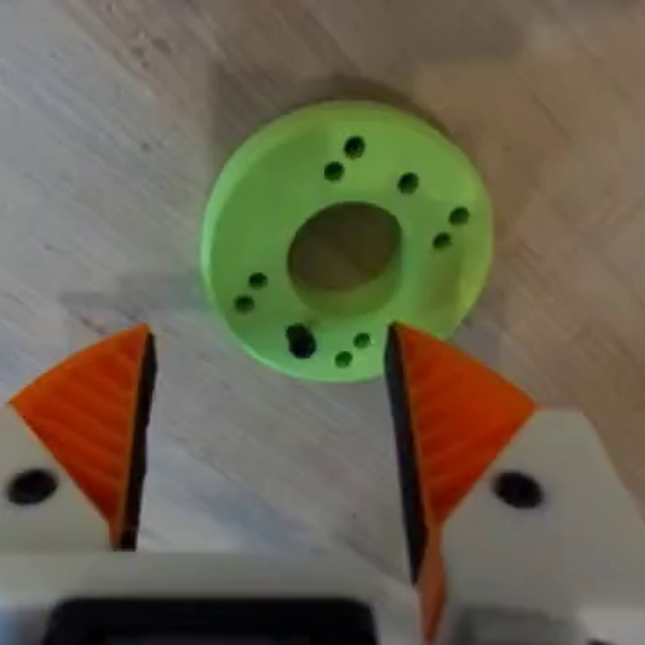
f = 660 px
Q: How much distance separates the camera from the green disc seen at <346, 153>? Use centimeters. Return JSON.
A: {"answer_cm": 18.3}
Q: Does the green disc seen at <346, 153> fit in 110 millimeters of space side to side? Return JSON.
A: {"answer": true}
